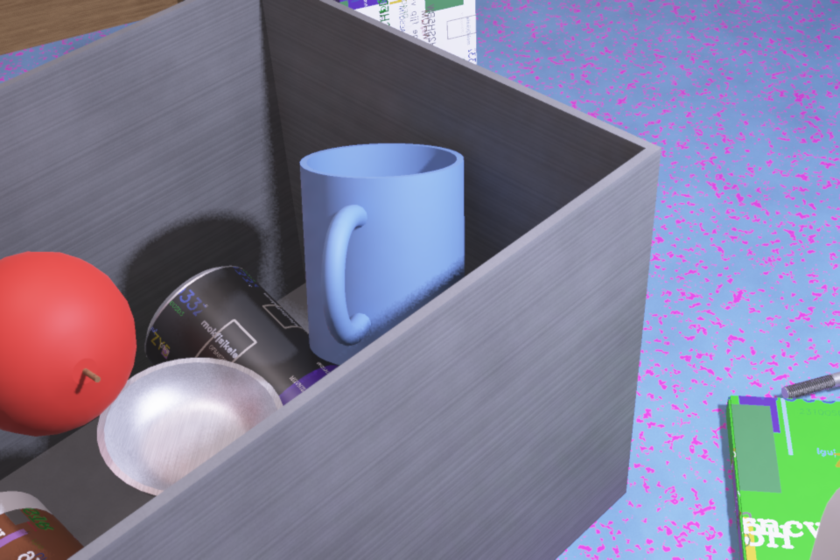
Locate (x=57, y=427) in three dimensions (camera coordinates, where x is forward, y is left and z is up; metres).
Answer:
(0.481, 0.151, -0.061)

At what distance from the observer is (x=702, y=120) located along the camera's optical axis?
87.6cm

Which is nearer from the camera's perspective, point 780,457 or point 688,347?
point 780,457

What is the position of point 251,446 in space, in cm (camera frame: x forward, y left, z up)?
(36.1, 5.3, -5.2)

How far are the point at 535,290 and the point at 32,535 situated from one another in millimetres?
262

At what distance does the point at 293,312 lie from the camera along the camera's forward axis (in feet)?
2.394

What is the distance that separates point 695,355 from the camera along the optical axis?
27.04 inches

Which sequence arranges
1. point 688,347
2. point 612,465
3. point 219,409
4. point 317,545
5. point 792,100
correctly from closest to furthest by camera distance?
1. point 317,545
2. point 219,409
3. point 612,465
4. point 688,347
5. point 792,100

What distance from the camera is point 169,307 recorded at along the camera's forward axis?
1.827 feet

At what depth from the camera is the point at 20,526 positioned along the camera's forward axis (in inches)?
20.90

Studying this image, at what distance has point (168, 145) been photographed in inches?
24.33

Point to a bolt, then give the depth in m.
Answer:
(811, 386), 0.647 m

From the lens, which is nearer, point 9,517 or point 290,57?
point 9,517

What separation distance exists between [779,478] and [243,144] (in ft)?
1.126

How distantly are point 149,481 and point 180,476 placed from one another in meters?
0.014

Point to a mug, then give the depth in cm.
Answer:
(384, 240), 50.5 cm

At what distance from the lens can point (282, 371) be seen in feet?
1.760

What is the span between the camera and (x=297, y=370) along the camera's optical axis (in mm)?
538

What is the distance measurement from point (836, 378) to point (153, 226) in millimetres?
390
